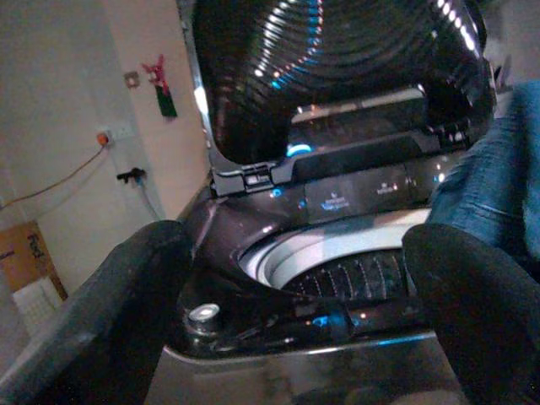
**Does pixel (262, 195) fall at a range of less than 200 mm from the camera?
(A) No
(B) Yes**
A

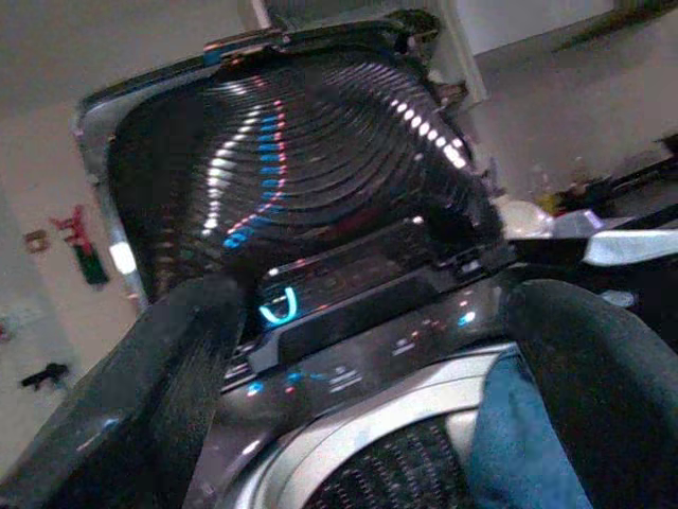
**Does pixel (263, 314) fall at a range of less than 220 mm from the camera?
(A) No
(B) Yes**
A

